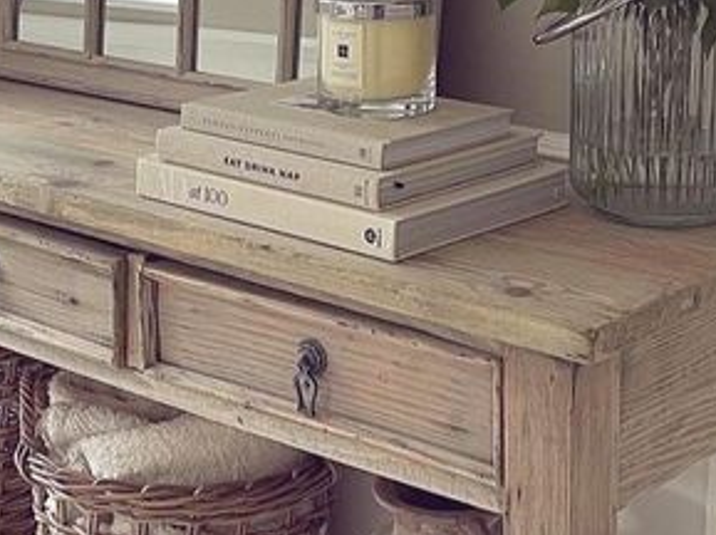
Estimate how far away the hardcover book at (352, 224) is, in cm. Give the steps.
Edges: (135, 191), (566, 197)
Real size ~ 37.4 cm
Size in the image = sqrt((566 - 135)**2 + (197 - 191)**2) = 431 px
Focal length ~ 1920 px
Depth = focal length * real size / size in the image = 1920 * 37.4 / 431 = 166.6 cm
